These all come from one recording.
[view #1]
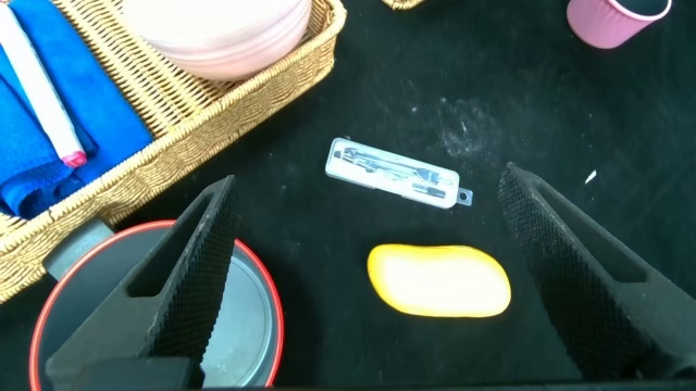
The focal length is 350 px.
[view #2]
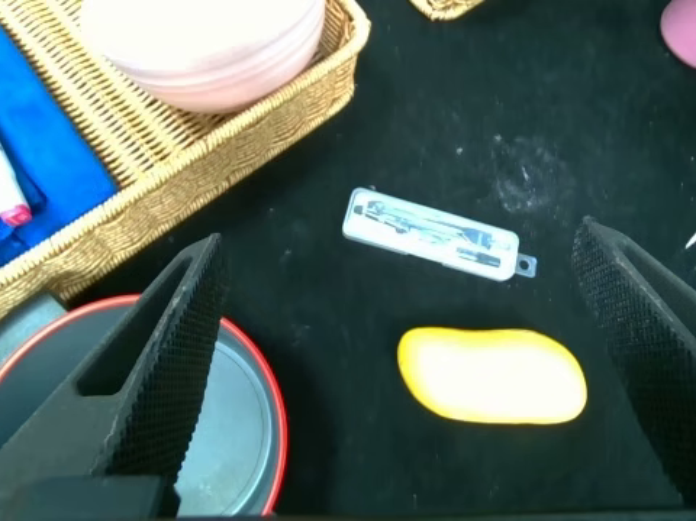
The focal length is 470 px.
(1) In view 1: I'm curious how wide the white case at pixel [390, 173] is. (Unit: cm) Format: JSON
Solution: {"estimate_cm": 4}
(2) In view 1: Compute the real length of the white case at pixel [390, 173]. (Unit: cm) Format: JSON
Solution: {"estimate_cm": 14}
